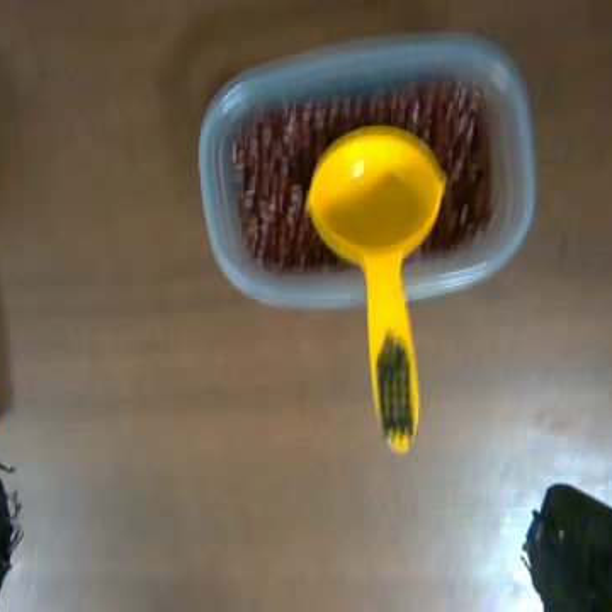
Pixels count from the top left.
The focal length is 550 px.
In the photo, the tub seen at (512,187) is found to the right of the gripper.
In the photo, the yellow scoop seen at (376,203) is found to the right of the gripper.
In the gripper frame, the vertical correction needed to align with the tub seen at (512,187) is 12 millimetres up.
